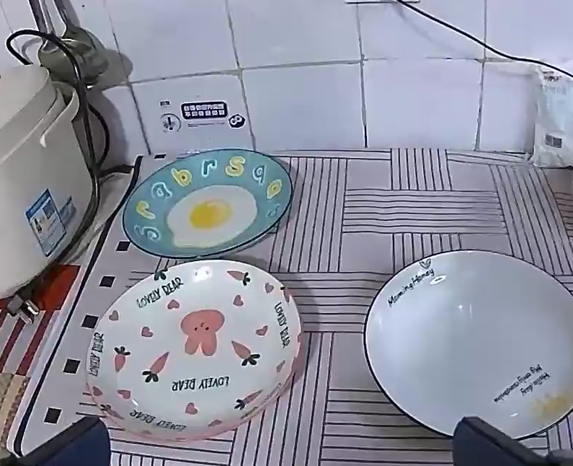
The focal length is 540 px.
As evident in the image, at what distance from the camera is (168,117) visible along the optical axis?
71.2cm

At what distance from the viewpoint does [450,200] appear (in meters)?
0.615

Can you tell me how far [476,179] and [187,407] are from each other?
0.434 m

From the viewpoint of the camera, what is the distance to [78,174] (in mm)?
617

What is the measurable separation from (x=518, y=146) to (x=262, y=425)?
507 mm

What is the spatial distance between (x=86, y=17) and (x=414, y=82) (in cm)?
41.8

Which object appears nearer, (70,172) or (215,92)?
(70,172)

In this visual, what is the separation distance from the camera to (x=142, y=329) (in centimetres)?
52.0

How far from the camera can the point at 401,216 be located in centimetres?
60.3

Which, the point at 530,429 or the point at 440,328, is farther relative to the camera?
the point at 440,328

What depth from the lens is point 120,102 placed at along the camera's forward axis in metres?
0.697

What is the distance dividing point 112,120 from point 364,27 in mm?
358

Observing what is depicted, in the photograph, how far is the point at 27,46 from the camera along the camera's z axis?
0.607 m

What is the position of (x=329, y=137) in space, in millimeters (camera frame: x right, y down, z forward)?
(57, -128, 713)

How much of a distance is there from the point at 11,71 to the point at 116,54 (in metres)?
0.137

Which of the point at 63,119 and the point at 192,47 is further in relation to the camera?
the point at 192,47

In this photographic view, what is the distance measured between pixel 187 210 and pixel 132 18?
253 mm

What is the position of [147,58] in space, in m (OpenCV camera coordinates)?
(-0.175, -0.226, 0.654)

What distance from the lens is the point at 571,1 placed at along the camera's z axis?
53.7cm

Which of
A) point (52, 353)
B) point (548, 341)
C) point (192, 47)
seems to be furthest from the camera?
point (192, 47)

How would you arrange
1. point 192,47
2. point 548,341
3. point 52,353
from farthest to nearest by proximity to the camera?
point 192,47 → point 52,353 → point 548,341

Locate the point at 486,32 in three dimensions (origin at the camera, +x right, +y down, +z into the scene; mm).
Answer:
(237, -245, 586)

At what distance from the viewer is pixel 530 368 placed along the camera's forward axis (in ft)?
1.422
